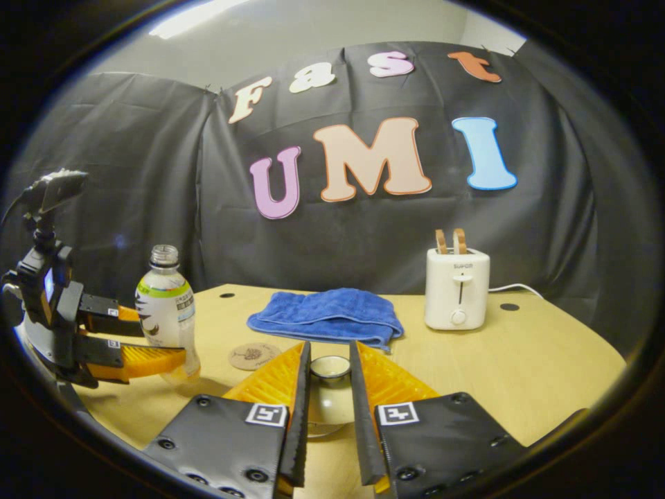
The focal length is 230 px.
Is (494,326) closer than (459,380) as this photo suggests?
No

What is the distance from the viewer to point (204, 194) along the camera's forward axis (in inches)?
39.96

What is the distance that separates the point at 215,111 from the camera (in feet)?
3.268

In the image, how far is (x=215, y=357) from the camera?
0.994ft

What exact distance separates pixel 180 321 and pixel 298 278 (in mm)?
667

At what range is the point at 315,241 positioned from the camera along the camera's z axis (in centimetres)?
80.5

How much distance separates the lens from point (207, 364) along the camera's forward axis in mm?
281

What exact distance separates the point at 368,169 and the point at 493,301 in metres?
0.604

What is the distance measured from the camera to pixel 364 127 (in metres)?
0.694

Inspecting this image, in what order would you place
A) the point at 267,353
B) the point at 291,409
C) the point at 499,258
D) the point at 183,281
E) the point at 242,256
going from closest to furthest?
the point at 291,409 < the point at 183,281 < the point at 267,353 < the point at 499,258 < the point at 242,256

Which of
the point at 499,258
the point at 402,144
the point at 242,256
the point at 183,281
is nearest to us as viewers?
the point at 183,281

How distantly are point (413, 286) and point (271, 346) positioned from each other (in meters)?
0.501

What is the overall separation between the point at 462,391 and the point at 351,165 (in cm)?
75.9

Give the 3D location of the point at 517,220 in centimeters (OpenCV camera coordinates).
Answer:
(53.6, -10.1, 47.4)

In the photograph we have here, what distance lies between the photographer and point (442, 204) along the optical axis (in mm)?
613

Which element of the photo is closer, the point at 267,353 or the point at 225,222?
the point at 267,353

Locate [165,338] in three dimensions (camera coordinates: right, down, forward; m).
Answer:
(-0.172, 0.102, 0.163)

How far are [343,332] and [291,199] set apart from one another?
612mm

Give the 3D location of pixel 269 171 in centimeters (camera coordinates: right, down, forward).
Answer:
(-26.7, -37.3, 85.9)

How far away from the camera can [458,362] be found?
258mm

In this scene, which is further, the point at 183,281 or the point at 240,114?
the point at 240,114

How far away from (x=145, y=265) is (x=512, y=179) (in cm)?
157.7

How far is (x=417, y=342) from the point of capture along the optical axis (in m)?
0.352
